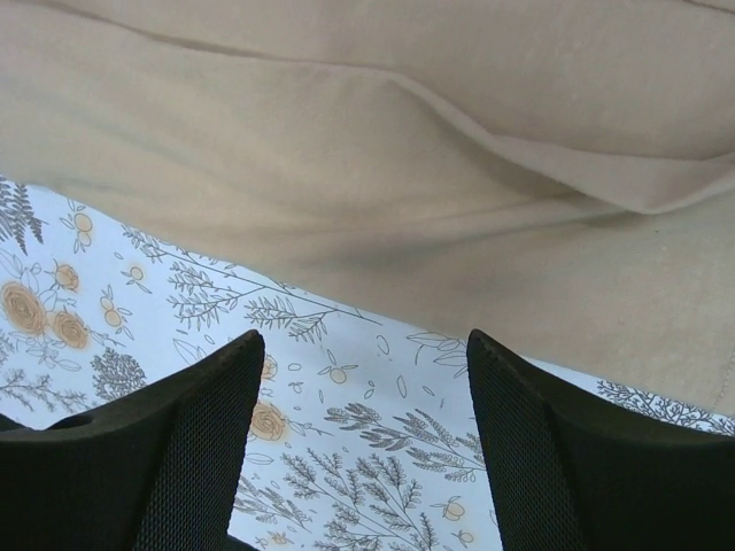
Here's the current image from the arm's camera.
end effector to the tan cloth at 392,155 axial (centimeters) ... 8.2
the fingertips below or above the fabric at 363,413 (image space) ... above
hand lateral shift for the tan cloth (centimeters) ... right: 1.1
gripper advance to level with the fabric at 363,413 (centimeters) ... 2.0
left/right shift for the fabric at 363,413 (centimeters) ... left: 0.1
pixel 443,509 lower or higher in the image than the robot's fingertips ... lower
